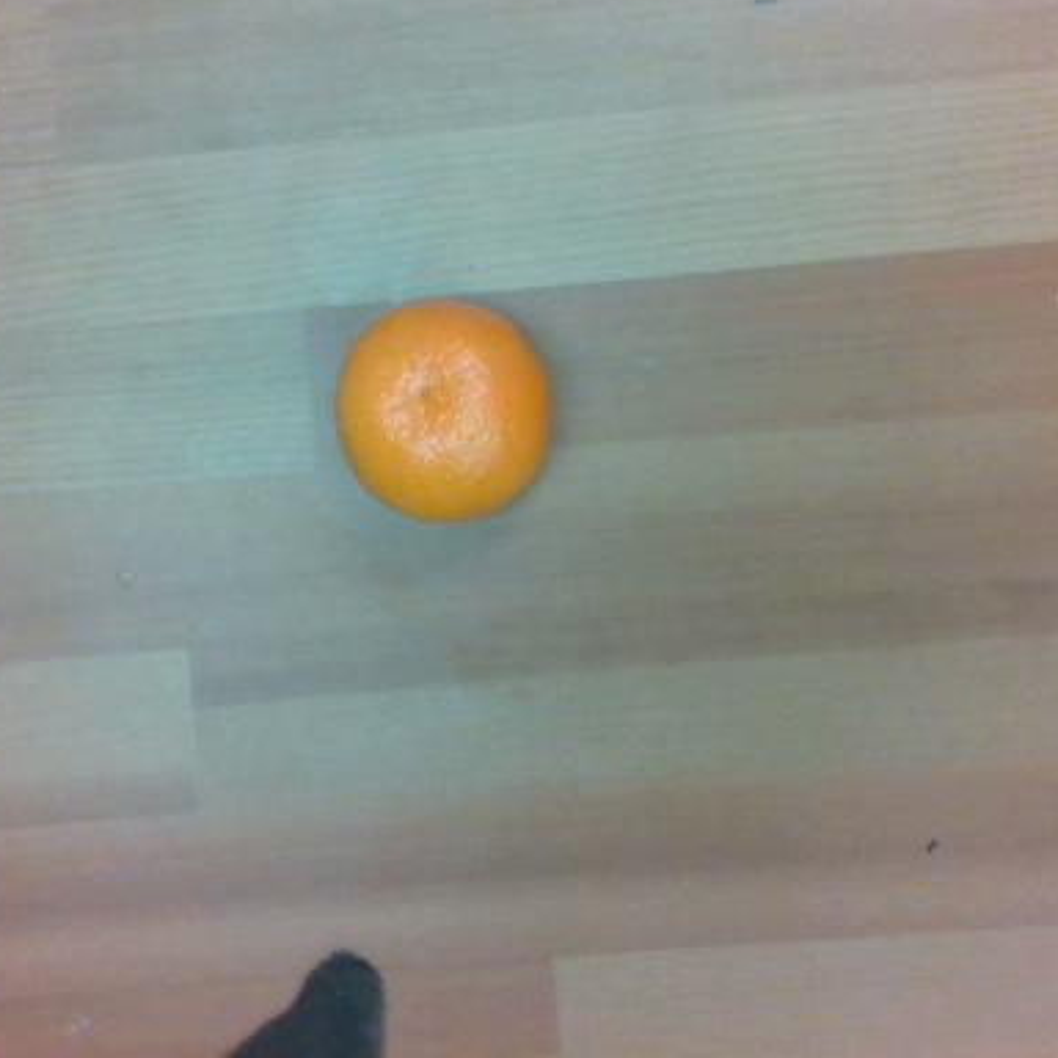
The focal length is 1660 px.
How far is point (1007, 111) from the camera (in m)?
0.405
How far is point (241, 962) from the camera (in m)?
0.406
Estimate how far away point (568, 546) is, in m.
0.408
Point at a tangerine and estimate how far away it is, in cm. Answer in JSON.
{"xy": [439, 409], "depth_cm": 37.4}
